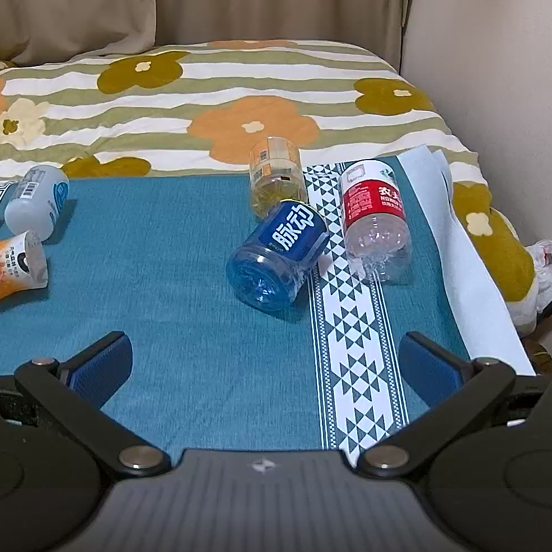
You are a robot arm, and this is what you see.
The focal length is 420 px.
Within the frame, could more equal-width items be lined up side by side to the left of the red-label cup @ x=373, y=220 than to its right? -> Yes.
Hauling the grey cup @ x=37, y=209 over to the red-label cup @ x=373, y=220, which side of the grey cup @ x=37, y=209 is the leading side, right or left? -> Right.
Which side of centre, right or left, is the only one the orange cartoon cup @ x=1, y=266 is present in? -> Left.
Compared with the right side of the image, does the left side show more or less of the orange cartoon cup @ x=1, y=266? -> More.
